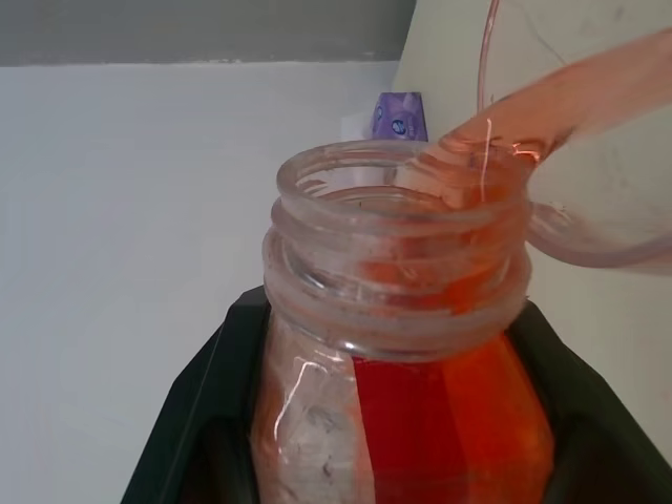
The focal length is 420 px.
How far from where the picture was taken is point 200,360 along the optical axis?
0.067 m

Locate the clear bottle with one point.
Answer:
(399, 345)

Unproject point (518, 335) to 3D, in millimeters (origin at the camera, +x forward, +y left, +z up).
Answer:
(70, -31, -14)

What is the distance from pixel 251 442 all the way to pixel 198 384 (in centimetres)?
1.2

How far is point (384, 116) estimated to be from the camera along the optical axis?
574mm

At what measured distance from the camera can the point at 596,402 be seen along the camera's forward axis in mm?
63

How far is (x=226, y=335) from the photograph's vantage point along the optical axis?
6.9 cm

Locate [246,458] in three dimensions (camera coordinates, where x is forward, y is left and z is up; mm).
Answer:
(62, 14, -31)

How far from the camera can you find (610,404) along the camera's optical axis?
6.4cm

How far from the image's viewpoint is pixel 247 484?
0.207 feet

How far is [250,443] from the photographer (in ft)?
0.203

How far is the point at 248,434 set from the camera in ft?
0.203
